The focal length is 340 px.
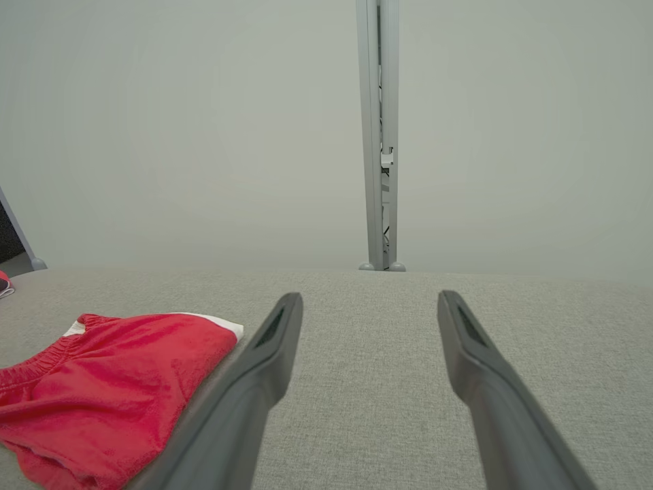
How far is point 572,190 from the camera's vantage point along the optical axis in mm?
631

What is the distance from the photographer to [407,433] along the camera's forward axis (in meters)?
0.228

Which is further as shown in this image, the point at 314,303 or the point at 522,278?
the point at 522,278

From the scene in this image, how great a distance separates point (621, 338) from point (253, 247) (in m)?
0.744

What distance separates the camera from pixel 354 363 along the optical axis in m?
0.300

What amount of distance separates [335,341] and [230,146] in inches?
22.95

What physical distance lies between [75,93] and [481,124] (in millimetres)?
873

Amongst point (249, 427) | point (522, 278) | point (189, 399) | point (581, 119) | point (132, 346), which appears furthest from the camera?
point (581, 119)

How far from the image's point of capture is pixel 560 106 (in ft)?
1.921

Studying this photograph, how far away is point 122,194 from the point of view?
891mm

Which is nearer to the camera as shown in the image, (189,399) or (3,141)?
(189,399)

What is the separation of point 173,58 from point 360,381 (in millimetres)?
748

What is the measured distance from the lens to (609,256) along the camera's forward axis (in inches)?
25.85

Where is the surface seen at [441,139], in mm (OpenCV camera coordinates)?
(229, -211, 665)

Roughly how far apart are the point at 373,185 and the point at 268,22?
35.9 centimetres

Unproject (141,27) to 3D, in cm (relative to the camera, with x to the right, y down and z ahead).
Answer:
(-36.4, -42.8, 72.6)

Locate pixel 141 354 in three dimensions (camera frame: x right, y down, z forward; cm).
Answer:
(-14.8, 8.8, 27.8)

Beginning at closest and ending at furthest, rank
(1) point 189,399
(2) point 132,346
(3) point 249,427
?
(3) point 249,427
(1) point 189,399
(2) point 132,346

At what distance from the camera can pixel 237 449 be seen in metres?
0.062

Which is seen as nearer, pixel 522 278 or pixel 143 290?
pixel 522 278

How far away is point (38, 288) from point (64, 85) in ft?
1.688

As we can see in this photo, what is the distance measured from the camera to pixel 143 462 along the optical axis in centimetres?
22.3

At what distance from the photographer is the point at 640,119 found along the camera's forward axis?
1.818 ft
